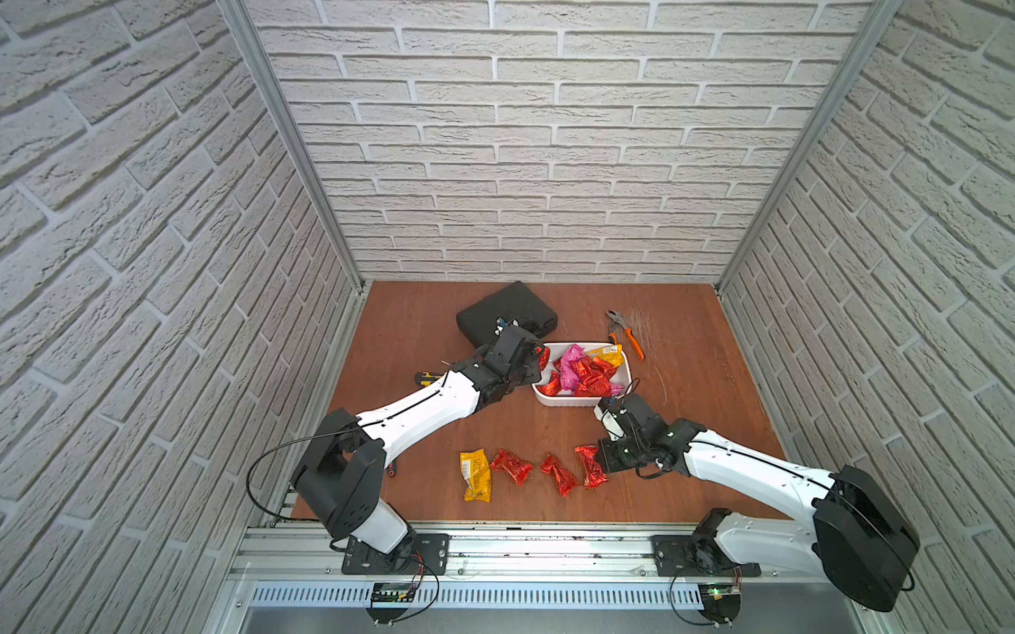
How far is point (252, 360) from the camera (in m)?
0.78
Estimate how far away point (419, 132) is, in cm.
90.3
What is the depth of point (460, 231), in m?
1.12
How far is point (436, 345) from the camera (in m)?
1.08
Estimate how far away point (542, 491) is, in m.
0.84
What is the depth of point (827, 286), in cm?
84.6
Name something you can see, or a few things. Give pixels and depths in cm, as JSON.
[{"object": "yellow tea bag packet", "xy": [476, 467], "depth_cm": 81.2}, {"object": "magenta tea bag packet", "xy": [573, 352], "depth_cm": 98.2}, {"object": "red tea bag packet", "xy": [518, 470], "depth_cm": 82.7}, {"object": "orange handled pliers", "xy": [616, 319], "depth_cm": 113.6}, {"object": "small yellow tea bag", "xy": [612, 353], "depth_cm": 96.9}]
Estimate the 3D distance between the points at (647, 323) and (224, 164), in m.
1.06
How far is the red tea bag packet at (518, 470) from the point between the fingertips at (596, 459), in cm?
17.4
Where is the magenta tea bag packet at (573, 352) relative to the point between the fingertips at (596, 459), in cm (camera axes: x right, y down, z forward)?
-3.2, -22.6, 13.3
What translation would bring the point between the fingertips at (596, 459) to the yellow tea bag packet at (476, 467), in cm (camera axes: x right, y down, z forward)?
-26.2, 0.4, -3.6
